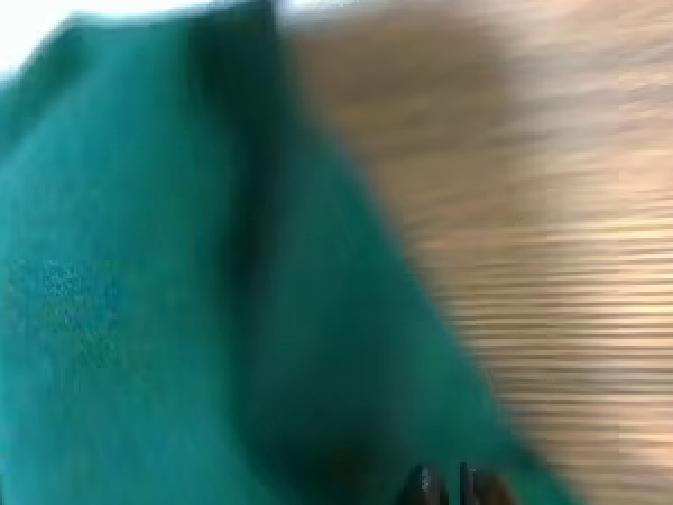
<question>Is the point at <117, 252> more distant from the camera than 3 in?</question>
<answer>yes</answer>
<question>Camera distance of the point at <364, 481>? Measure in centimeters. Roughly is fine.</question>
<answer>16 cm</answer>
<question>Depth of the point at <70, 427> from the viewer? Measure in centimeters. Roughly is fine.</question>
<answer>17 cm</answer>
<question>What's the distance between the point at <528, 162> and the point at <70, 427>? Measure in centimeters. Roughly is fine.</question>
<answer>11 cm</answer>
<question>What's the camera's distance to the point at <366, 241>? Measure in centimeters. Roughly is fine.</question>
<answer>15 cm</answer>
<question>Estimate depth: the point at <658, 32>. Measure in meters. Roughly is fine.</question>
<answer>0.12 m</answer>
